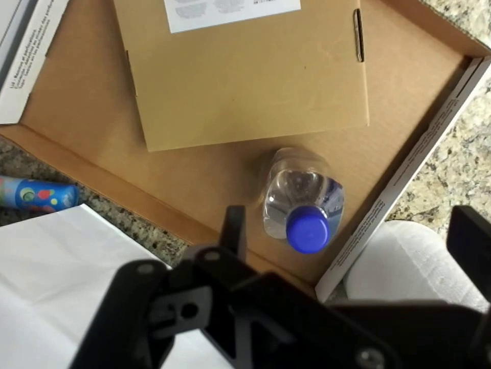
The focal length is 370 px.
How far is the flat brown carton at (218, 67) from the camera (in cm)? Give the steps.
True size: about 22.7 cm
Edge pixels: (131, 76), (363, 54)
Size in pixels = sqrt((363 - 131)^2 + (76 - 54)^2) = 233 px
Depth = focal length * true size / size in pixels = 370 * 22.7 / 233 = 36.0 cm
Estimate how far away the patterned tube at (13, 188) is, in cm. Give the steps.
True size: about 3.3 cm
Edge pixels: (11, 207), (15, 177)
Size in pixels = sqrt((15 - 11)^2 + (207 - 177)^2) = 30 px
Depth = focal length * true size / size in pixels = 370 * 3.3 / 30 = 40.7 cm
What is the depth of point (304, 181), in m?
0.294
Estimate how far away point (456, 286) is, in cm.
29.7
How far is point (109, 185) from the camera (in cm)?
40.9
